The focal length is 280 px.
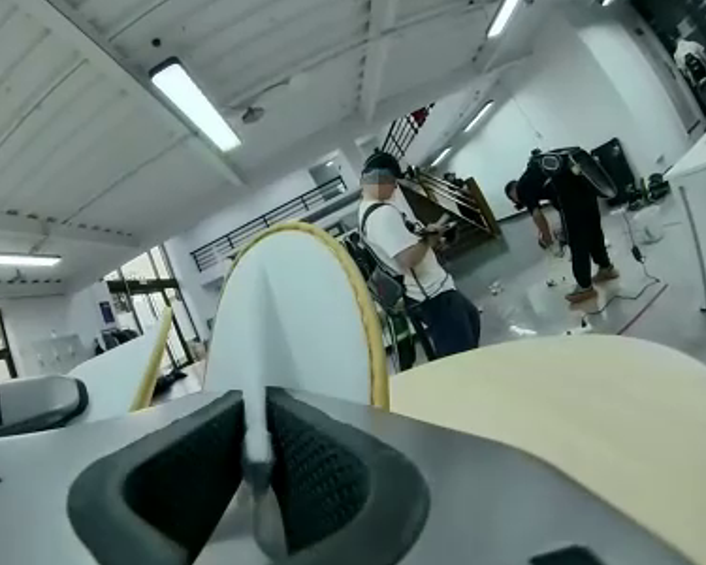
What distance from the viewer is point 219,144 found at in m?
2.084

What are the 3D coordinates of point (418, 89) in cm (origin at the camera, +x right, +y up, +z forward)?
(109.7, 266.3, 368.8)

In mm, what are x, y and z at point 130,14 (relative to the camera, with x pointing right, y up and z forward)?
(-1105, 1519, 840)

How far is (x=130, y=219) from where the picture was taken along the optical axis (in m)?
2.972

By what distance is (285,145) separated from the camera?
3.517 m

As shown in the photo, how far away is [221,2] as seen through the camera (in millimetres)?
1156

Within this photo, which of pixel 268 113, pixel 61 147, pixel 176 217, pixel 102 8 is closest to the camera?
pixel 102 8

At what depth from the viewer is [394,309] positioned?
1.639 metres

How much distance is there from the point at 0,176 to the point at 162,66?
1737 mm

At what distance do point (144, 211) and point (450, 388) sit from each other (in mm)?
3888

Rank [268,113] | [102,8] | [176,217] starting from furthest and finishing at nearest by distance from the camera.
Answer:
[176,217] > [268,113] > [102,8]

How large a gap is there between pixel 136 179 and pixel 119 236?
139.6 centimetres

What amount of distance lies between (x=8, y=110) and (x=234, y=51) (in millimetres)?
1687

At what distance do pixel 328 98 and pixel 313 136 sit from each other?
71.2cm

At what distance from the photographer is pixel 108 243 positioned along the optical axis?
2.853 metres

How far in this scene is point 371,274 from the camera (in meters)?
1.605

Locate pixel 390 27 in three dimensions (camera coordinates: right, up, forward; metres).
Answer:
(0.491, 2.141, 2.002)

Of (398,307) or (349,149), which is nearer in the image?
(398,307)

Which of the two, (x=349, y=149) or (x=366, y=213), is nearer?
(x=366, y=213)

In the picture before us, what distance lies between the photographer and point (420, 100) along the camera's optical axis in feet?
12.221

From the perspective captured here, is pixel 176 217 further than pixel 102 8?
Yes

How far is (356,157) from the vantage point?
366.8 cm

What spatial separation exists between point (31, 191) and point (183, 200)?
2052mm
